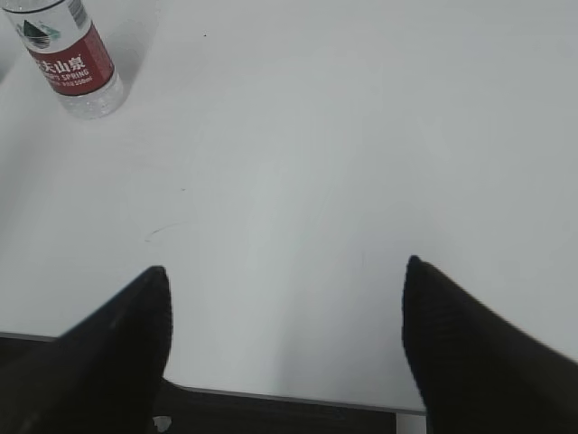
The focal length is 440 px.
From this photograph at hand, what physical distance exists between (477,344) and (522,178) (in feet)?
1.168

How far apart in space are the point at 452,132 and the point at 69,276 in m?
0.364

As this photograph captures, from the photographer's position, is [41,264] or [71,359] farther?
[41,264]

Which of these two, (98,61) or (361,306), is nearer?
(361,306)

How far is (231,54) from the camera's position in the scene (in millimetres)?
512

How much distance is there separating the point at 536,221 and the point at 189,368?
296mm

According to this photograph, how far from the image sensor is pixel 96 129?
456 mm

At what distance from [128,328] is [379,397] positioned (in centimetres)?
25.3

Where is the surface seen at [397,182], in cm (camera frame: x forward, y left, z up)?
(39.7, -9.6, 1.7)

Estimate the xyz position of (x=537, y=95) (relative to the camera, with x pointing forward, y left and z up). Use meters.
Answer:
(0.445, -0.246, 0.105)

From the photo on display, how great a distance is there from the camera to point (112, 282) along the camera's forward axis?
0.359m

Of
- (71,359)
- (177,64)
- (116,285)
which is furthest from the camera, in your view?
(177,64)

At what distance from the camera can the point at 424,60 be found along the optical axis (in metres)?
0.485

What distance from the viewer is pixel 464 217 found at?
37.3cm

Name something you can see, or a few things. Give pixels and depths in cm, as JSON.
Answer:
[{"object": "bottle", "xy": [68, 59], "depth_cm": 40.2}]

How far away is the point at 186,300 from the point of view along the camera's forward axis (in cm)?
34.7

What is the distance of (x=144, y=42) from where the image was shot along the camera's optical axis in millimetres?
534

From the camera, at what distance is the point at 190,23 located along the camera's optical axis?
549mm
